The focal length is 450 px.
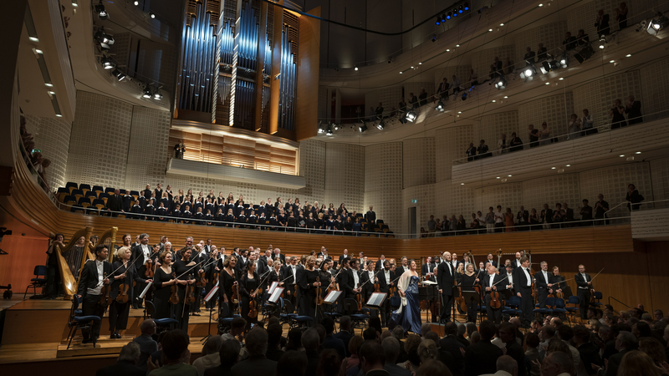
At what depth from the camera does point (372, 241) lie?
18.8m

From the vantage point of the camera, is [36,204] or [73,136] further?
[73,136]

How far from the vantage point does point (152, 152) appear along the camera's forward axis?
18609 millimetres

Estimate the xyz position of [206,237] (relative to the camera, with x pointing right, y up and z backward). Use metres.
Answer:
(-4.47, -1.73, -15.77)

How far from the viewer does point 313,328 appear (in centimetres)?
391

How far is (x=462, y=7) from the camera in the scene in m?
18.0

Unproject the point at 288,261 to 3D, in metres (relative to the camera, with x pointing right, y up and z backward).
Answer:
(-1.19, -1.90, -11.62)

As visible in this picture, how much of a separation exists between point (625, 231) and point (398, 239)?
8.45 meters

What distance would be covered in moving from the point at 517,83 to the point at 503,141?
2.37 m

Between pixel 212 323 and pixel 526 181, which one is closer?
pixel 212 323

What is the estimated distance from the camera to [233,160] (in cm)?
1955

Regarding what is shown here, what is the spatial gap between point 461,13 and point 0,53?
53.7 ft

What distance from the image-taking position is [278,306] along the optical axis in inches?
370

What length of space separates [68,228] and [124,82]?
6.29m

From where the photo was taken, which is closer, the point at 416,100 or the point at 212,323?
the point at 212,323

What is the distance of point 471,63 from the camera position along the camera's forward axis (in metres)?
20.8

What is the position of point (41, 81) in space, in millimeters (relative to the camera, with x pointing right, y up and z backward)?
(-5675, 2065, -8766)

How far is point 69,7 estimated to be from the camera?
11.3m

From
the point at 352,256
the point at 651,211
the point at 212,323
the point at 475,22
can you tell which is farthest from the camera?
the point at 475,22

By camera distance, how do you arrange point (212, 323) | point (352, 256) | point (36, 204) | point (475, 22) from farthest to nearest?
point (475, 22) > point (352, 256) > point (36, 204) > point (212, 323)

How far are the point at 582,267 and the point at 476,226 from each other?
6.28 metres

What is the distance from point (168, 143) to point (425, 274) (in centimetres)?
1247

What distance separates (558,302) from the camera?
35.2 ft
